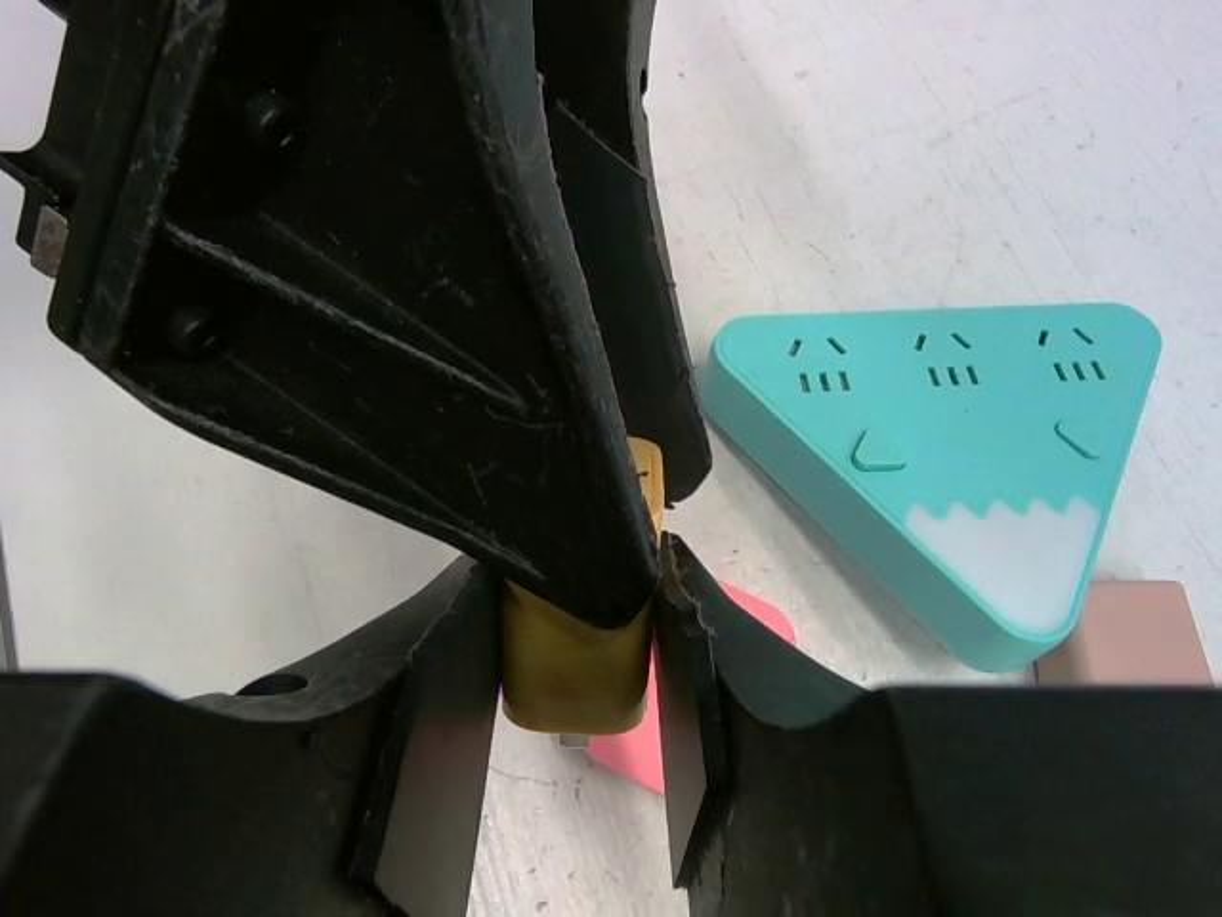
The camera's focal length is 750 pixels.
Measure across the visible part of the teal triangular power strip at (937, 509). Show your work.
Physical span ≈ 10.9 cm
Edge pixels: (930, 310), (942, 640)
Span in the image = √((942 − 930)² + (640 − 310)²) = 330 px
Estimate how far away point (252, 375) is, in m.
0.099
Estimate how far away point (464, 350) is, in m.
0.096
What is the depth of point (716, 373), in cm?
24.5
